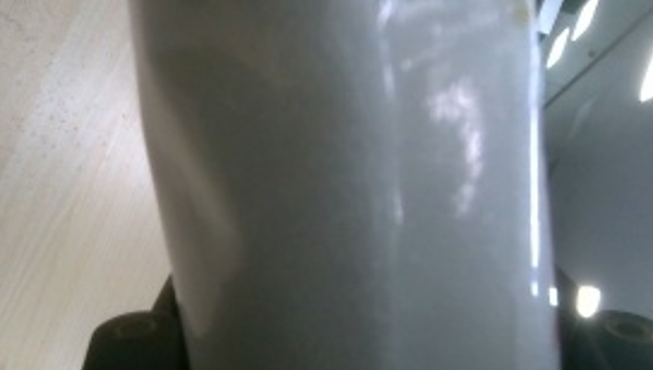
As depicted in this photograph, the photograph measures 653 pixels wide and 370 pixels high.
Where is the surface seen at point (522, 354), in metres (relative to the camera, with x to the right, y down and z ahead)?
(0.026, 0.022, 0.068)

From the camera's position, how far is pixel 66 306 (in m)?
0.310

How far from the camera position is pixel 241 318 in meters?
0.066

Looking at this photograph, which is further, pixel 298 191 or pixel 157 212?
pixel 157 212

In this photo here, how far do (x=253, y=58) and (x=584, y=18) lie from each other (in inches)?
150.39

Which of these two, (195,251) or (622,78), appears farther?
(622,78)

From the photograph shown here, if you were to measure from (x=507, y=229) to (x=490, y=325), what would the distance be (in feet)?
0.041

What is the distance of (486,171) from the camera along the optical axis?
0.067m

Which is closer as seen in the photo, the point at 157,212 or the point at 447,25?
the point at 447,25

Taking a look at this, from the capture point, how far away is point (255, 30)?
60 mm

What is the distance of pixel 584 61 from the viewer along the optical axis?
332.6 centimetres

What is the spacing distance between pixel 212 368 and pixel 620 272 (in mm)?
3127

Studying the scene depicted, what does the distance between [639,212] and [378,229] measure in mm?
3117

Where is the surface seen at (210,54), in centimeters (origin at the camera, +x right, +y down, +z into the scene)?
(-1.4, -1.6, 6.3)

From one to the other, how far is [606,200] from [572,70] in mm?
914

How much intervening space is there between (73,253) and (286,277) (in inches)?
10.80

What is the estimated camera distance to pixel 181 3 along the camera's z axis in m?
0.063

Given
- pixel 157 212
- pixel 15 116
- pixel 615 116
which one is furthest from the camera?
pixel 615 116

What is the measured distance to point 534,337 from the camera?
0.226 feet

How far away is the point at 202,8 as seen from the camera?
0.062 metres

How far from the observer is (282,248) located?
6.4 centimetres

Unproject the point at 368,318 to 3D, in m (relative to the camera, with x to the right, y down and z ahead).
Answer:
(0.005, 0.016, 0.064)

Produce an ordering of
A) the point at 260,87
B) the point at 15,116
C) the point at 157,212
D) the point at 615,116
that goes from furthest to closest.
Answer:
the point at 615,116 > the point at 157,212 > the point at 15,116 > the point at 260,87
